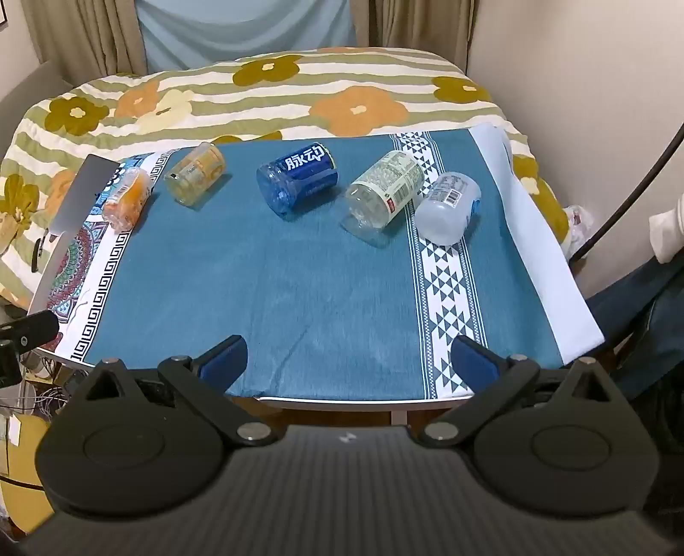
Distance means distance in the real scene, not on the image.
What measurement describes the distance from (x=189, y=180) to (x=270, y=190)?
0.119 metres

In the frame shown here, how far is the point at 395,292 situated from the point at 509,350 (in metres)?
0.135

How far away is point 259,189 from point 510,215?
1.080ft

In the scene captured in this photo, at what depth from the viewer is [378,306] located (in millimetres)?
324

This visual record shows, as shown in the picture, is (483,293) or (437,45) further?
(437,45)

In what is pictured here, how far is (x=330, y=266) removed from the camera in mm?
353

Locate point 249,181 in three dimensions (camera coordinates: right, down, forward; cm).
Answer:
(-13.9, -11.6, 43.5)

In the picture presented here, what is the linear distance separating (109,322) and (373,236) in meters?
0.349

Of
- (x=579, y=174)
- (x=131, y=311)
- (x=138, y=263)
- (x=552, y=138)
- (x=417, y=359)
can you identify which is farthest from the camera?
(x=552, y=138)

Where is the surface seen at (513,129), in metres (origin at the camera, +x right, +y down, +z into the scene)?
(0.474, -0.377, 0.758)

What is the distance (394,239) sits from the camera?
0.371m

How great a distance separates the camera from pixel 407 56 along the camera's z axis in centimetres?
110.1

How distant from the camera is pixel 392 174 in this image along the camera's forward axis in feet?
1.136

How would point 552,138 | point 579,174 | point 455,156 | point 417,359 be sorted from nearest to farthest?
point 417,359, point 455,156, point 579,174, point 552,138

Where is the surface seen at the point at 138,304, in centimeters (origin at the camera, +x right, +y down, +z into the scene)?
(-25.3, 5.1, 32.8)

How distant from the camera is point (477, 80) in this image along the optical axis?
1.187m

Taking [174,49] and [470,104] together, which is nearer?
[470,104]

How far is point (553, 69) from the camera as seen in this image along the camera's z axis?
2.199 ft

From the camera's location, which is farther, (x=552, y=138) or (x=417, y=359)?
(x=552, y=138)

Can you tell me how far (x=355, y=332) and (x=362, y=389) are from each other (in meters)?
0.058

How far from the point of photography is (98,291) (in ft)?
1.105

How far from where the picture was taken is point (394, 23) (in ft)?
3.795

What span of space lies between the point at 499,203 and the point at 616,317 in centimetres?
23.6
